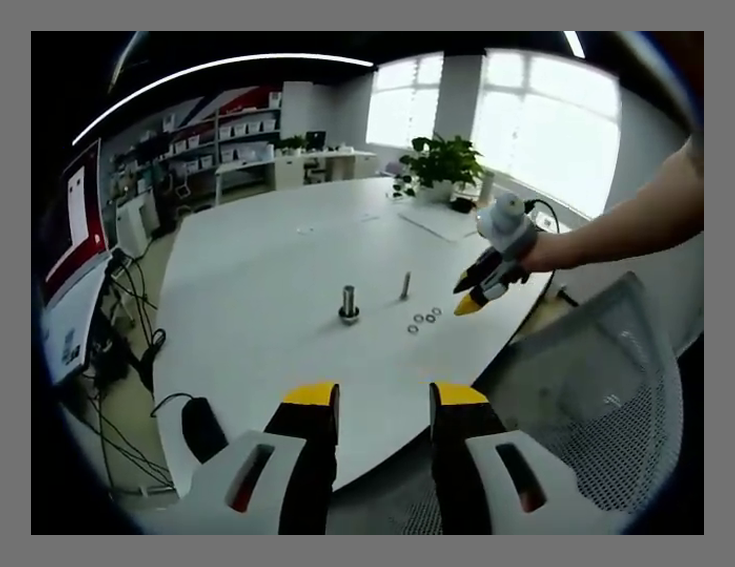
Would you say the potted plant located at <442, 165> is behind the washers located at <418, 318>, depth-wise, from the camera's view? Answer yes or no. Yes.
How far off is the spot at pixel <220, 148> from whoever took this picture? 3647 millimeters.
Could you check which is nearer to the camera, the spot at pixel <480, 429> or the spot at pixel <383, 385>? The spot at pixel <480, 429>.
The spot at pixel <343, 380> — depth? 292 millimeters.
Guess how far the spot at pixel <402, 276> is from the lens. 499 millimeters.
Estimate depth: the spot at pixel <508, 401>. 270 millimeters.
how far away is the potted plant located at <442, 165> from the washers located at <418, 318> 832 millimeters.
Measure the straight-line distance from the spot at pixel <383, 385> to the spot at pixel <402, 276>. 267 millimeters.
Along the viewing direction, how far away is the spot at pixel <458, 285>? 383 millimeters.
